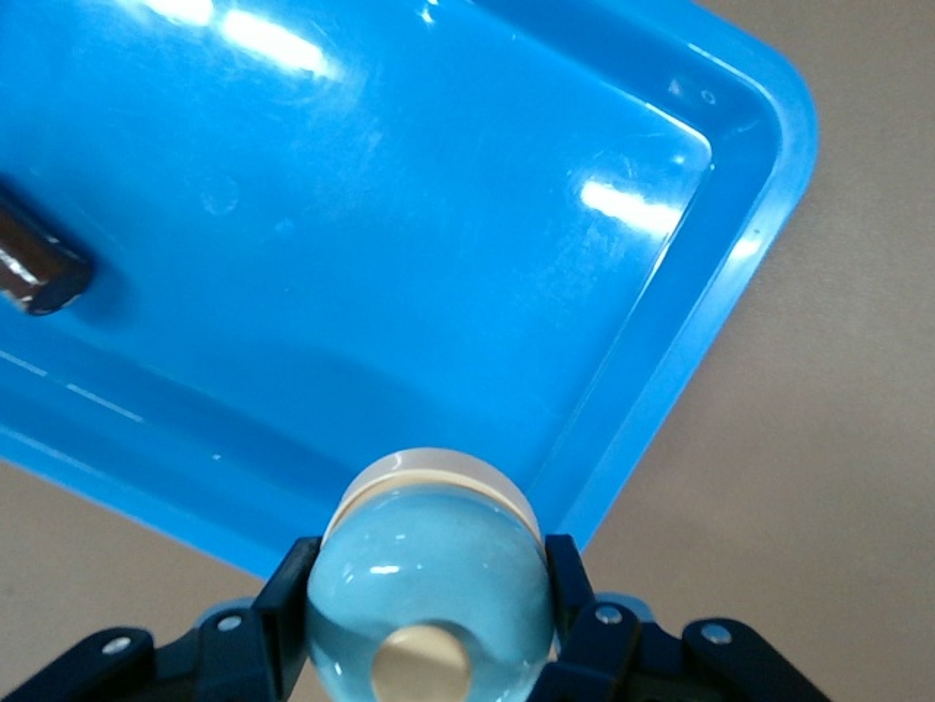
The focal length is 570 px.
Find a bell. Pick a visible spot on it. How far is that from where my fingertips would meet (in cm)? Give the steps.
Where the fingertips would meet: pixel (433, 559), depth: about 16.4 cm
Bell: pixel (433, 578), depth: about 11.3 cm
Forward = object depth - fingertip depth = 11.3 - 16.4 = -5.1 cm
Right of the fingertips: about 0.3 cm
Down from the fingertips: about -1.5 cm
Distance = sqrt(forward^2 + right^2 + down^2) = sqrt((-5.1)^2 + 0.3^2 + (-1.5)^2) = 5.3 cm
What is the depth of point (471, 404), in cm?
24.4
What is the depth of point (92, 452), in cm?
23.4
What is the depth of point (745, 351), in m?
0.238
